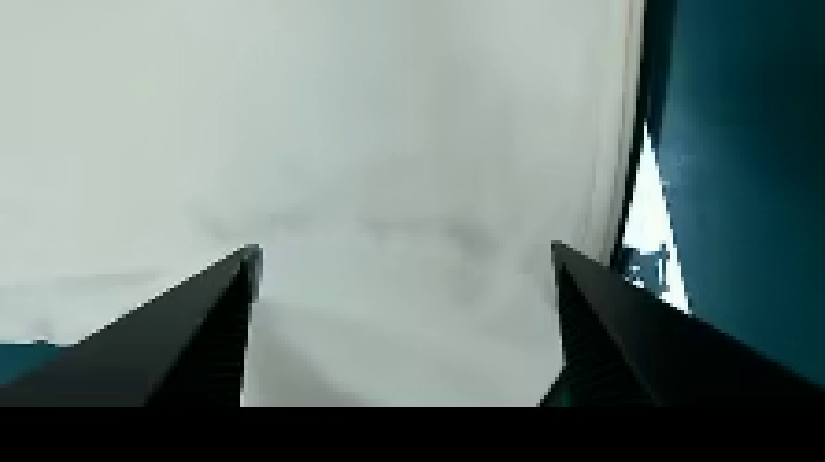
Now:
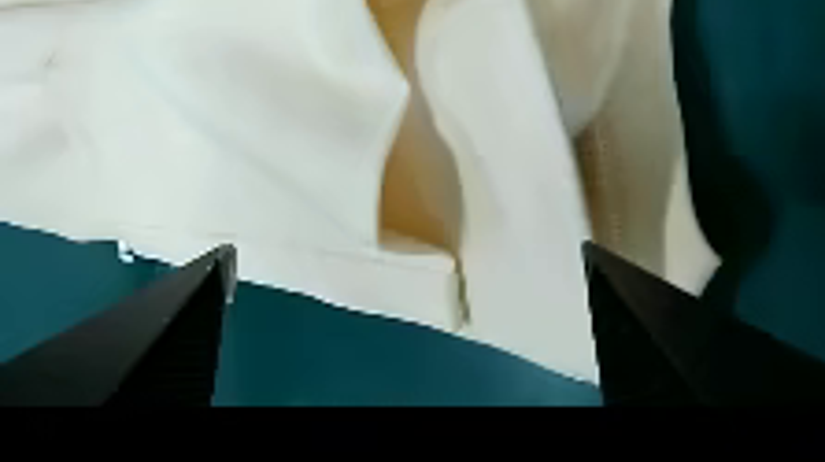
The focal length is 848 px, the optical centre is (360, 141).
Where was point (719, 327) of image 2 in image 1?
on the gripper
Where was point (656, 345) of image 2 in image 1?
on the gripper
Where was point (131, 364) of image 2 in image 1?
on the gripper
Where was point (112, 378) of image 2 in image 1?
on the gripper
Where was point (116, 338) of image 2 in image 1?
on the gripper
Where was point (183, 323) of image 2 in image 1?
on the gripper
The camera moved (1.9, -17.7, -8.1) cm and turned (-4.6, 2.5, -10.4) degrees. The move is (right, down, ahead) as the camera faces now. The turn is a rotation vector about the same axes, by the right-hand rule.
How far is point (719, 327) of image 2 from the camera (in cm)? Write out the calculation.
Same point in image 1: it moves with the camera, so can't triangulate
Depth by eye ≈ 12.3 cm
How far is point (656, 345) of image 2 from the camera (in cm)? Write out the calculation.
Same point in image 1: it moves with the camera, so can't triangulate
Depth by eye ≈ 12.8 cm
